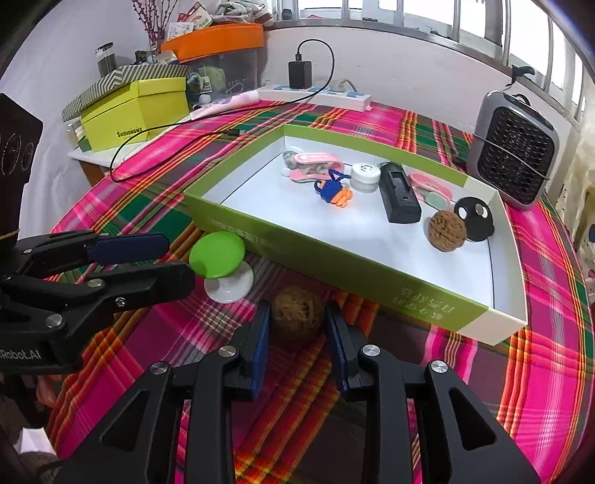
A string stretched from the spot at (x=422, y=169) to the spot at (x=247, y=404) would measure 230 mm.
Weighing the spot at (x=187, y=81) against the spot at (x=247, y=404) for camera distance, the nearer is the spot at (x=247, y=404).
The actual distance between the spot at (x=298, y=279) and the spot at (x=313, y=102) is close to 399 mm.
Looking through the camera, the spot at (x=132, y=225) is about 185 mm away.
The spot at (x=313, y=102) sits 389 mm from the camera.
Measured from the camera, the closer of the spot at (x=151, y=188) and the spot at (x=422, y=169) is the spot at (x=422, y=169).
